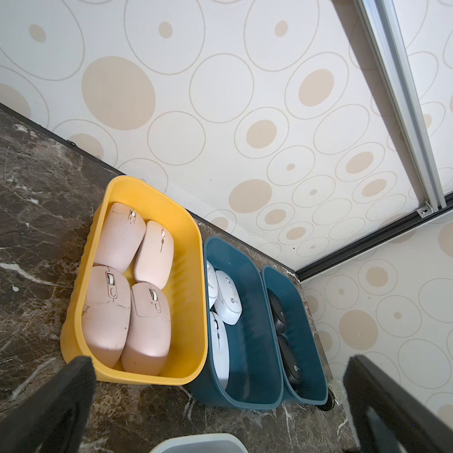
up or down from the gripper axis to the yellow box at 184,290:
down
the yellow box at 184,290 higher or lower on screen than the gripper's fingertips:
higher
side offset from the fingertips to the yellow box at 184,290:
left: 0.05 m
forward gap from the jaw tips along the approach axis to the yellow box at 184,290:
0.24 m
